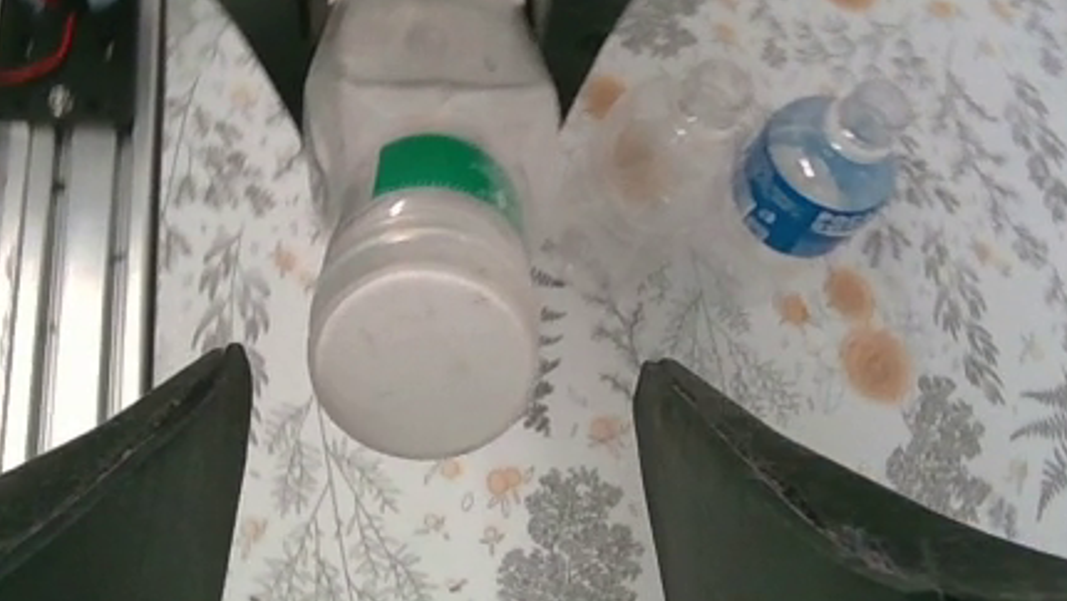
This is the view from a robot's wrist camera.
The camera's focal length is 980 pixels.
Question: Hey, quick one: is the white cap near (425, 311) or the blue-labelled bottle near (815, 175) the smaller object in real life?
Answer: The white cap

Question: Taking the white cap near (425, 311) as reference, does the blue-labelled bottle near (815, 175) lie to the right or left of it in the picture?
Answer: Right

Question: Imagine the robot picked up the blue-labelled bottle near (815, 175) and placed it at the white cap near (425, 311). Would it have moved the object closer to the camera or farther from the camera?
Answer: Closer

Question: To be placed on the blue-labelled bottle near (815, 175), does the white cap near (425, 311) have to go down or up in the frame?
Answer: Up

